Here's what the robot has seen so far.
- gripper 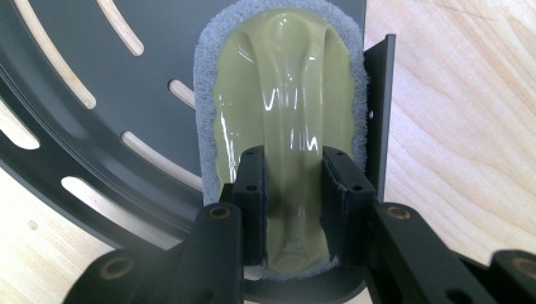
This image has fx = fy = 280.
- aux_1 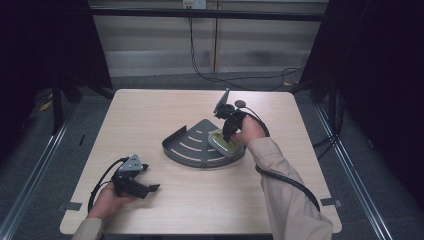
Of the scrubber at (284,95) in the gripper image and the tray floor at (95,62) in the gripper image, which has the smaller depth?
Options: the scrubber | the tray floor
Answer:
the scrubber
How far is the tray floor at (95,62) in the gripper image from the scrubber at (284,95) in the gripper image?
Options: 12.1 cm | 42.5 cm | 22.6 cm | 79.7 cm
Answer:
12.1 cm
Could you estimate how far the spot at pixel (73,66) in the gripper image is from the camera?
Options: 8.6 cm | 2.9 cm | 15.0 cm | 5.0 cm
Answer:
15.0 cm
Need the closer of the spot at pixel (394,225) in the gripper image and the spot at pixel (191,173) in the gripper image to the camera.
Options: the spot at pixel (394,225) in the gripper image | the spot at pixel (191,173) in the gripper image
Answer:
the spot at pixel (394,225) in the gripper image
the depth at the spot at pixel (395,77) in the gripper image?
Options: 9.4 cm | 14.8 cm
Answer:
14.8 cm
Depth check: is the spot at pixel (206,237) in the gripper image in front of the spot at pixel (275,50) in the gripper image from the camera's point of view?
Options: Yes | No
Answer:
Yes
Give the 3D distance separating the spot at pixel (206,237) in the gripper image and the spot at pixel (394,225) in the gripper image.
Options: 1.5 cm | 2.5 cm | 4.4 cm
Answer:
4.4 cm
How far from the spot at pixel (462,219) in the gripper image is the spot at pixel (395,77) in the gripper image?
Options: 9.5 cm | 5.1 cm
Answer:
9.5 cm
